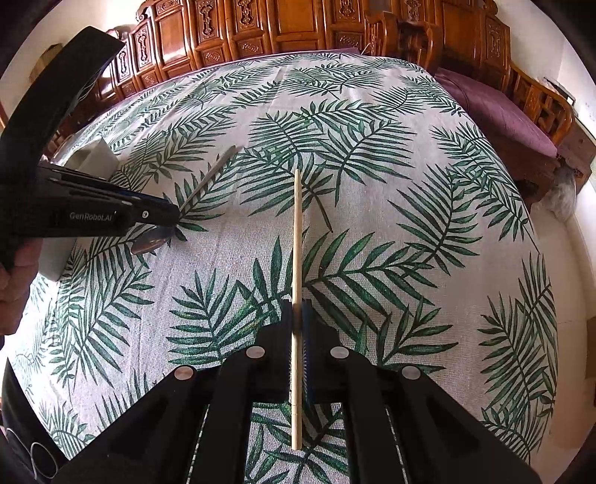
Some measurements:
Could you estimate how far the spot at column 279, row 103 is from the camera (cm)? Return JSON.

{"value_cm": 25.6}

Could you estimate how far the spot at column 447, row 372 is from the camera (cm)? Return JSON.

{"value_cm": 10.0}

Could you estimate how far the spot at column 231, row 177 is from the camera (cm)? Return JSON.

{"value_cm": 19.1}

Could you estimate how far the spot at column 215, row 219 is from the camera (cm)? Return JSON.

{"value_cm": 17.0}

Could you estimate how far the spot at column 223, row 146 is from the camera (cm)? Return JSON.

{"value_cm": 21.9}

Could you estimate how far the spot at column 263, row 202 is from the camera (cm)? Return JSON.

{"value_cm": 17.2}

